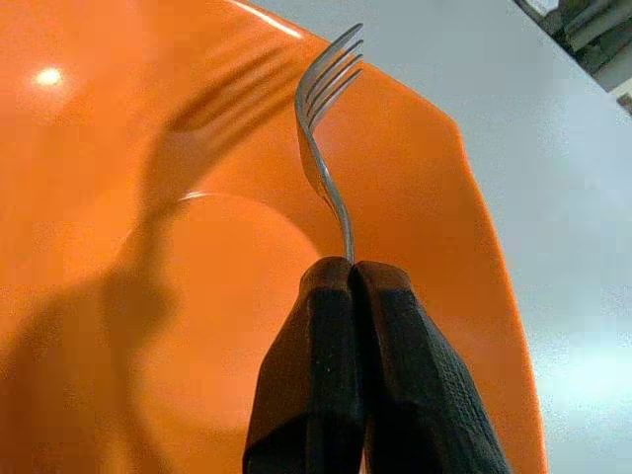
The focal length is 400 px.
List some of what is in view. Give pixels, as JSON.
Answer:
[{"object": "metal fork", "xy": [309, 111]}]

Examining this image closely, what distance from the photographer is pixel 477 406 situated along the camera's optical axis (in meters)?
0.061

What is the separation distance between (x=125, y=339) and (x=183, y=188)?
64mm

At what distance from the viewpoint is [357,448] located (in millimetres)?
59

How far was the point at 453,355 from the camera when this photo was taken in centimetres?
6.6

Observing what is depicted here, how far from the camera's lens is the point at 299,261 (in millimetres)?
174

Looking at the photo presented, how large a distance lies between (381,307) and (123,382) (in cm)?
10.5

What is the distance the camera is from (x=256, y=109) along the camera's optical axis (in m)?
0.166

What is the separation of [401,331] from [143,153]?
0.132 meters

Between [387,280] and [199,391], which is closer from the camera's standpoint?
[387,280]

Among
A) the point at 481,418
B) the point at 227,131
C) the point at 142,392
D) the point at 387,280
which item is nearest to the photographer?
the point at 481,418

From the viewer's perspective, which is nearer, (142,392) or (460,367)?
(460,367)

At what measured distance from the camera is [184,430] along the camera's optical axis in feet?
0.437

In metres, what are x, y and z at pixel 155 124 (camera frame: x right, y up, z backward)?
(-0.064, 0.044, -0.156)

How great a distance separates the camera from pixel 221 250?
0.165 meters

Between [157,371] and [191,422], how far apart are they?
2.1 centimetres

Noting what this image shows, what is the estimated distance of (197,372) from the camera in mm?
143

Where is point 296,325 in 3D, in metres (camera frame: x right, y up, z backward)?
(-0.004, -0.016, -0.071)
